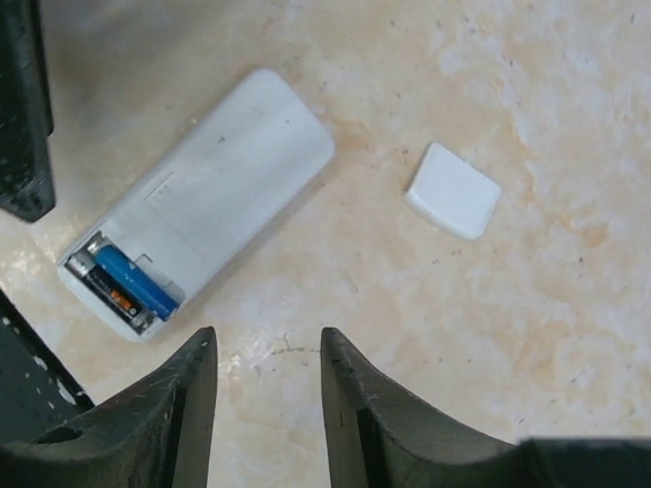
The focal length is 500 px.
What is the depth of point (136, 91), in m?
0.226
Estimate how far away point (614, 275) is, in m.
0.298
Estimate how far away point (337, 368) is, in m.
0.109
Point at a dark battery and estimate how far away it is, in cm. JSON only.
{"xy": [104, 286], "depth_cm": 21.9}
